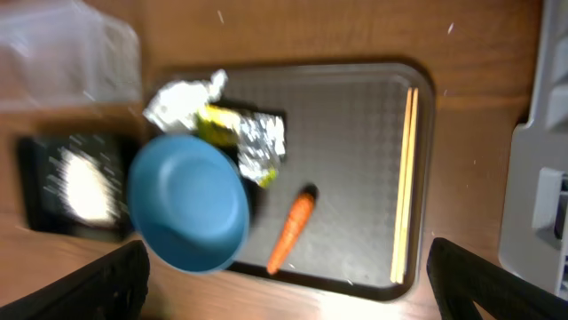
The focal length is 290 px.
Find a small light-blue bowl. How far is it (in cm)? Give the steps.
Position in the image: (188, 201)
Endpoints: (188, 136), (188, 272)
Size in pixels = 272 - 136 = 136 px
Real size ~ 20.3 cm
Depth = focal length * real size / size in pixels = 290 * 20.3 / 136 = 43.3 cm
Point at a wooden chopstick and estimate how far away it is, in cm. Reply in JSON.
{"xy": [409, 94], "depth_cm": 33.4}
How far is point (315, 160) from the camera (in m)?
0.387
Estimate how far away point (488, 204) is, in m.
0.328
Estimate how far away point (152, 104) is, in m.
0.457
